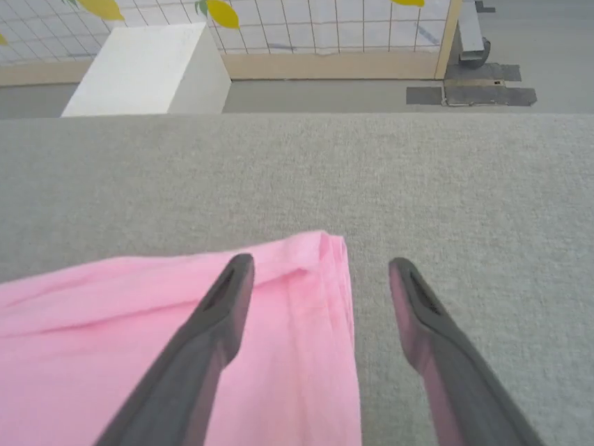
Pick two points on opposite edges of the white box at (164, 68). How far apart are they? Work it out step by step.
Actual span ≈ 26.5 cm
Edges: (87, 70), (225, 67)
Span in the image = √((225 − 87)² + (70 − 67)²) = 138 px
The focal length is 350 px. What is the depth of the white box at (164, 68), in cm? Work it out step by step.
Depth = focal length × actual span ÷ span in the image = 350 × 26.5 ÷ 138 = 67.2 cm
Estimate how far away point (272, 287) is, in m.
0.173
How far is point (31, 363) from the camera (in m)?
0.168
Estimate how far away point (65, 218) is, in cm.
22.1
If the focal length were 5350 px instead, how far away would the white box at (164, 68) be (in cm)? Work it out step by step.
Depth = focal length × actual span ÷ span in the image = 5350 × 26.5 ÷ 138 = 1027.4 cm
